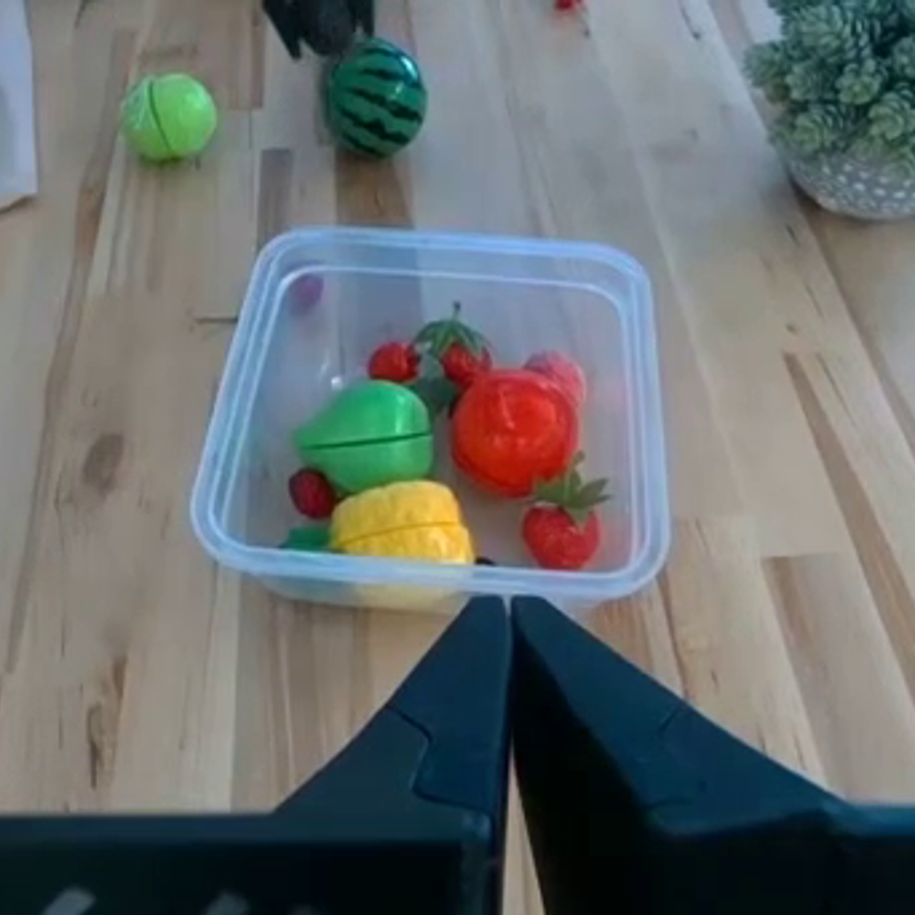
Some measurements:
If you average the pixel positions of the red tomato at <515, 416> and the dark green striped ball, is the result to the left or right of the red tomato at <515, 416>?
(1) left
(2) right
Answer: (1) left
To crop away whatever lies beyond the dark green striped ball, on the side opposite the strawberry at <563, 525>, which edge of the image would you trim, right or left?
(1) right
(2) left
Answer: (2) left
